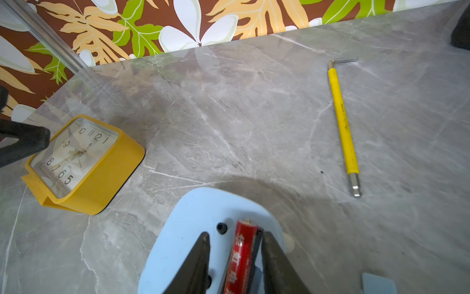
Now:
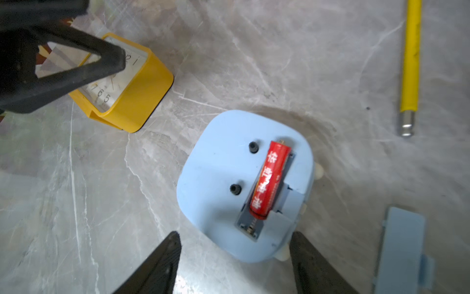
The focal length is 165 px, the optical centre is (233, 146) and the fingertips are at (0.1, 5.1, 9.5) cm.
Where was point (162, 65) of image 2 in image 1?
[134, 141]
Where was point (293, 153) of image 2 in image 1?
[260, 230]
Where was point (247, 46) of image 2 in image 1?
[214, 121]
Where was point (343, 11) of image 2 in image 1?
[288, 93]
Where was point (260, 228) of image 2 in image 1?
out of view
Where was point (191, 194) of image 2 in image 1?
[155, 293]
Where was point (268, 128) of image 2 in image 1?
[235, 205]
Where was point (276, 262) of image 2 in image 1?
out of view
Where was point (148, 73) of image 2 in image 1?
[118, 152]
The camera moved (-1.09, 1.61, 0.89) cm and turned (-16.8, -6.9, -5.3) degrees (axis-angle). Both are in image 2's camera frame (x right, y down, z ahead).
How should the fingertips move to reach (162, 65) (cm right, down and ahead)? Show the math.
Same point in image 1: (134, 141)
Lens distortion: small, but non-square pixels can throw off triangulation
Depth ≈ 21.6 cm
Right of the camera ≈ -9.3 cm
Down from the camera ≈ -9.9 cm
Offset = (right, down, depth) − fingertips = (-9.3, -9.9, 21.6) − (0.1, 5.1, 9.5) = (-9.4, -15.0, 12.1) cm
Between the fingers? no
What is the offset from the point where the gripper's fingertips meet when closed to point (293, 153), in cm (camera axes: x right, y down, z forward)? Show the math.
Same point in image 1: (260, 230)
Lens distortion: small, but non-square pixels can throw off triangulation
Depth ≈ 11.0 cm
Right of the camera = (x − centre x) × depth / focal length = (293 − 233) × 11.0 / 165 = 4.0 cm
Down from the camera = (y − centre y) × depth / focal length = (153 − 146) × 11.0 / 165 = 0.5 cm
Offset = (right, down, depth) − fingertips = (4.0, 0.5, 11.0) − (0.1, 5.1, 9.5) = (3.9, -4.6, 1.5) cm
Between the fingers? no
